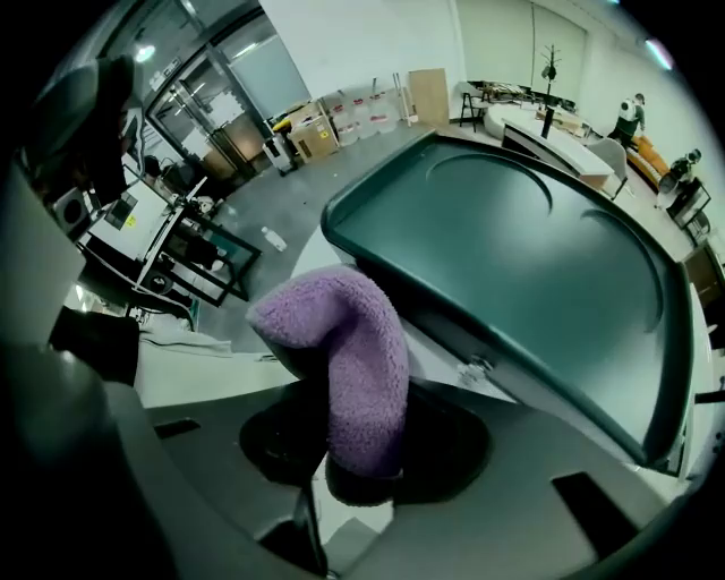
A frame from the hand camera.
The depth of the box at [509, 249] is 0.068m.
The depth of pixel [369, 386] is 0.070m.
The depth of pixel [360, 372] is 0.073m.
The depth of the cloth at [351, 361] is 0.075m.
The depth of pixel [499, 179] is 0.085m.
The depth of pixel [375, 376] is 0.071m.
